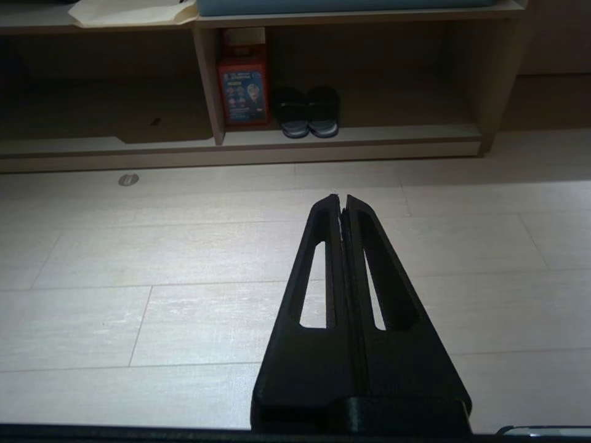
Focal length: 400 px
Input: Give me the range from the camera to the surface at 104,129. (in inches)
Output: 50.1
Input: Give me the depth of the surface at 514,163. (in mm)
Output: 1199
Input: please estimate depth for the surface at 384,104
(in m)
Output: 1.322
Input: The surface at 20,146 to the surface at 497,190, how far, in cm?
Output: 141.9
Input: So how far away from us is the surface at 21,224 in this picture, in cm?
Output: 108.4
